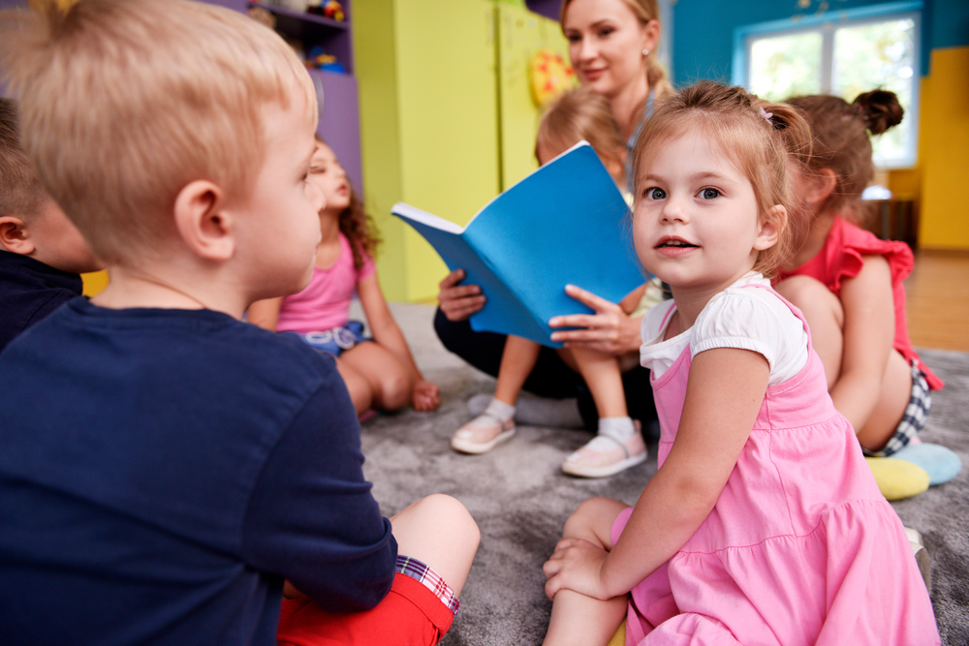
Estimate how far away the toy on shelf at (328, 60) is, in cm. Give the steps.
Edges: (306, 61), (346, 69)
True size ≈ 17.3 cm
Apparent size = √((346 - 306)² + (69 - 61)²) = 41 px
Focal length ≈ 610 px
Depth = focal length × true size / apparent size = 610 × 17.3 / 41 = 257.4 cm
